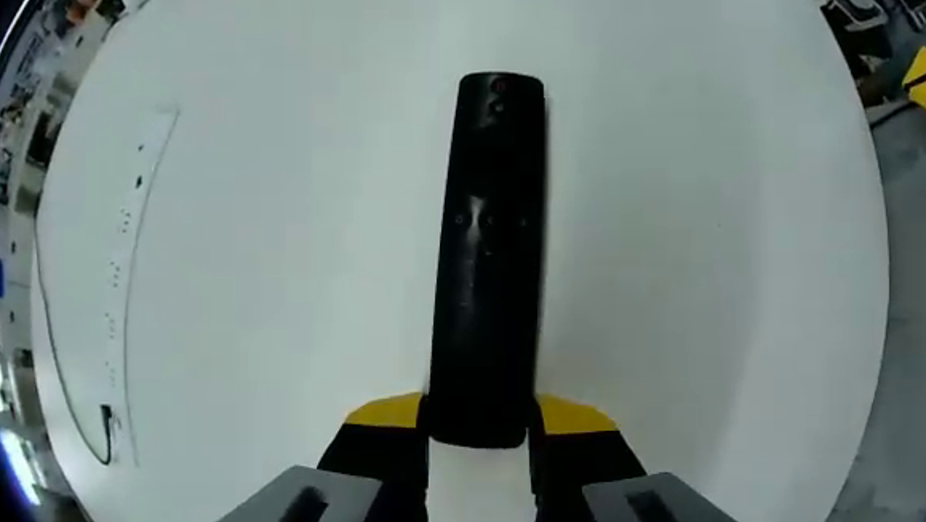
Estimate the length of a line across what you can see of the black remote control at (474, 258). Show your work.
Real span ≈ 3.9 cm
Endpoints: (438, 256), (541, 263)
Span in the image = √((541 − 438)² + (263 − 256)²) = 103 px
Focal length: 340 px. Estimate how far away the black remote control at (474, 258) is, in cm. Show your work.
Distance = focal length × real span / span in the image = 340 × 3.9 / 103 = 12.9 cm
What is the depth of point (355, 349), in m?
0.132
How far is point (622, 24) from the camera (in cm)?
16.2
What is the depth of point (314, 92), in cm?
15.9
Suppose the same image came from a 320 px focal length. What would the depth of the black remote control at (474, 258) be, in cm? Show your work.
Distance = focal length × real span / span in the image = 320 × 3.9 / 103 = 12.1 cm
